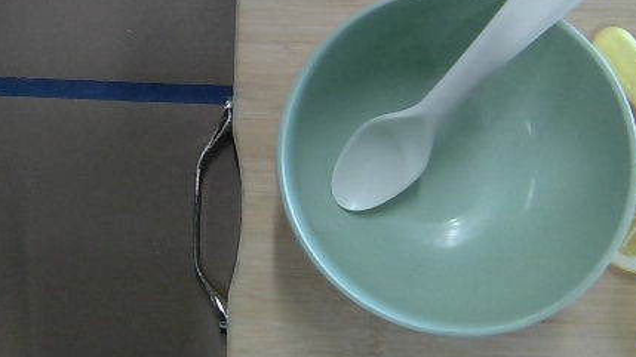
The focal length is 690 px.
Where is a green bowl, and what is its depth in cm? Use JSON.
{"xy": [513, 222], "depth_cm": 29.6}
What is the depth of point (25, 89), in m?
0.363
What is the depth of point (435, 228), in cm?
31.2
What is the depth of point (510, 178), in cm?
30.5
